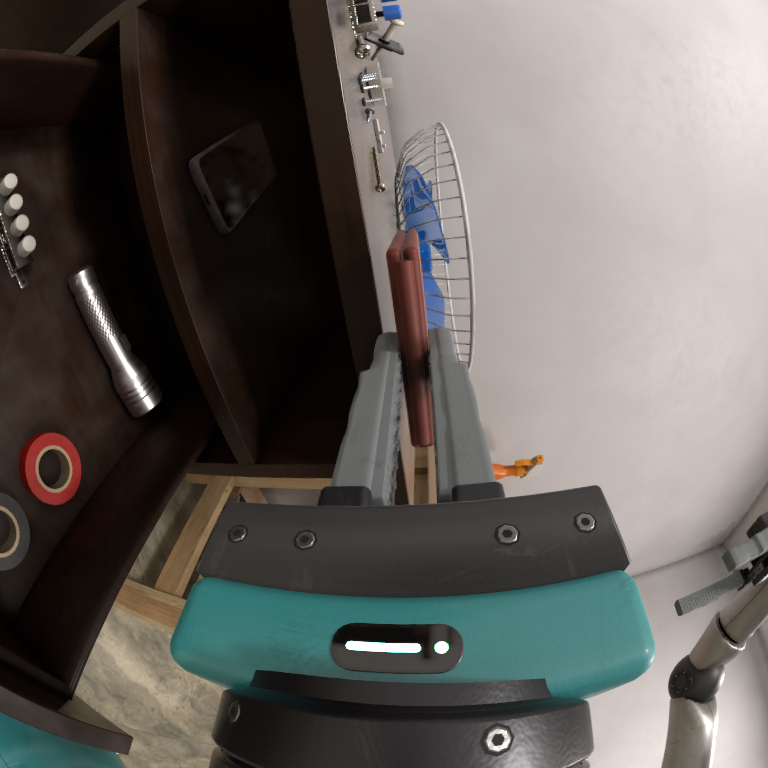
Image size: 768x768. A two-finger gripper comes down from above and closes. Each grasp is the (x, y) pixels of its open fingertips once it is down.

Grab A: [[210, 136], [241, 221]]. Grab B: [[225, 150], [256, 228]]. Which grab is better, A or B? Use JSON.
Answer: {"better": "A", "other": "finger_hits_object"}

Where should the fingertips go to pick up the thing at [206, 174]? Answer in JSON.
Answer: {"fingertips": [[222, 129], [253, 207]]}

